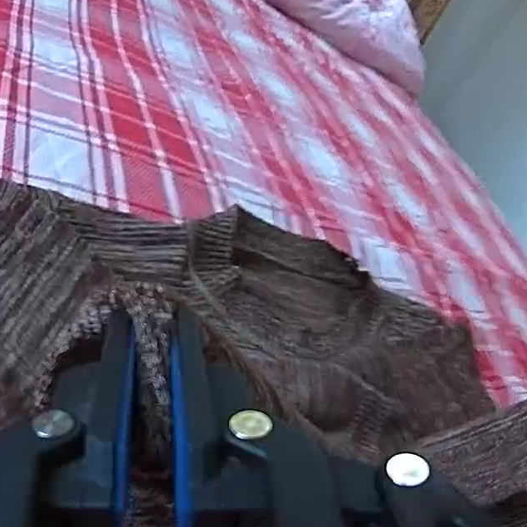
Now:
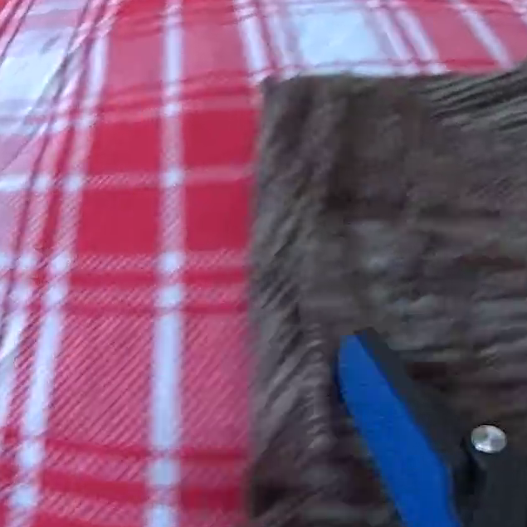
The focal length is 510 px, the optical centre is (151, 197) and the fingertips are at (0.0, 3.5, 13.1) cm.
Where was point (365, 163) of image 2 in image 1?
[51, 259]
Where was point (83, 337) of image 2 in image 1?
out of view
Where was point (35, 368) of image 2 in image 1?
out of view
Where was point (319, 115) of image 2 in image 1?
[29, 216]
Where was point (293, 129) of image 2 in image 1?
[9, 220]
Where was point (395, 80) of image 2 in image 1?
[90, 207]
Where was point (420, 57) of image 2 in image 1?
[113, 194]
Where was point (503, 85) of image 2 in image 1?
[166, 233]
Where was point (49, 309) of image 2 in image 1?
out of view
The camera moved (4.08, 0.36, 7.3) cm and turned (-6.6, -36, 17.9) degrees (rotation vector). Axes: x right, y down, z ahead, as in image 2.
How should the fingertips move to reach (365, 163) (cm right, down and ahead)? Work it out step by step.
In image 1: (51, 259)
Lens distortion: too large to triangulate
Depth by eye ≈ 15.8 cm
Right of the camera ≈ 7.1 cm
Down from the camera ≈ -1.1 cm
From the fingertips = (right, down, depth) - fingertips = (7.1, -1.1, 15.8) - (0.0, 3.5, 13.1) = (7.1, -4.6, 2.7) cm
Between the fingers? no
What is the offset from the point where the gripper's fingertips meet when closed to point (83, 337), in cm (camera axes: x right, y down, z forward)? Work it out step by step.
In image 1: out of view, so can't triangulate
Depth by eye ≈ 16.3 cm
Right of the camera = (x - centre x) × depth / focal length = (83 - 151) × 16.3 / 510 = -2.2 cm
Down from the camera = (y - centre y) × depth / focal length = (337 - 197) × 16.3 / 510 = 4.5 cm
From the fingertips = (right, down, depth) - fingertips = (-2.2, 4.5, 16.3) - (0.0, 3.5, 13.1) = (-2.2, 1.0, 3.2) cm
Between the fingers? no
